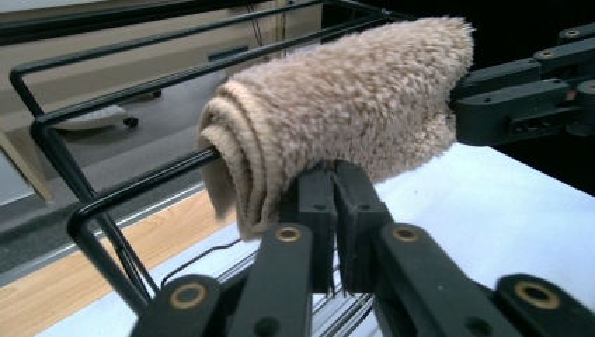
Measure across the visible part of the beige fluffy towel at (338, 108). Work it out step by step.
Real size ≈ 4.7 cm
Edges: (314, 50), (364, 168)
Apparent size = √((364 - 314)² + (168 - 50)²) = 128 px
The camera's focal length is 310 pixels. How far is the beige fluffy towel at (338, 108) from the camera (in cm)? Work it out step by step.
Distance = focal length · real size / apparent size = 310 · 4.7 / 128 = 11.4 cm
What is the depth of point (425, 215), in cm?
41.6
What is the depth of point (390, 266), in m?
0.062
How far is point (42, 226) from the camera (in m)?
1.118
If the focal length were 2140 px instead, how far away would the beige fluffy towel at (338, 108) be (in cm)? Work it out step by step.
Distance = focal length · real size / apparent size = 2140 · 4.7 / 128 = 78.6 cm
